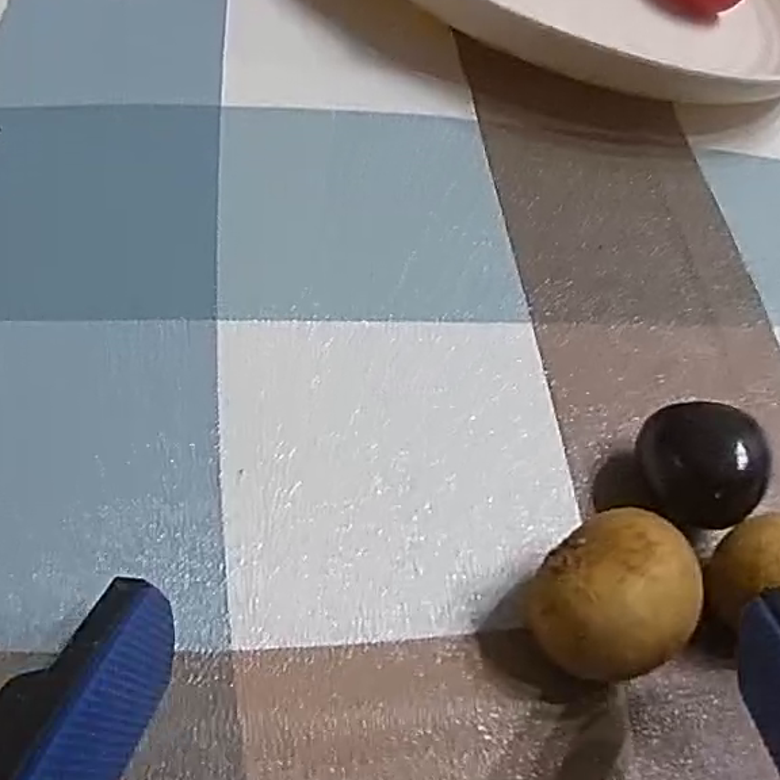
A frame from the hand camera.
Which direction, left or right in the image, do you nudge the larger yellow-brown fruit at (615, 601) to move it nearer the smaller yellow-brown fruit at (765, 553)? right
Facing the same way as the lens, would the plate at (585, 8) be off to your left or right? right
When the wrist drifts left in the image from above the larger yellow-brown fruit at (615, 601), is it going toward or away from the smaller yellow-brown fruit at (765, 553)? away from
